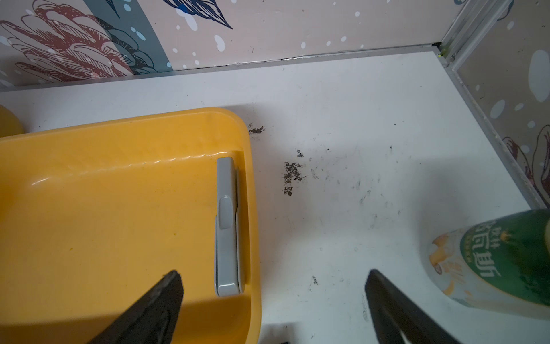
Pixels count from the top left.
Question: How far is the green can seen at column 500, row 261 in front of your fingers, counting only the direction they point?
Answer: Around 1.2 in forward.

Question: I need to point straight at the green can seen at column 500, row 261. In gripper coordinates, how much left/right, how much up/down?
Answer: Move 6.2 in to the right and 1.0 in down.

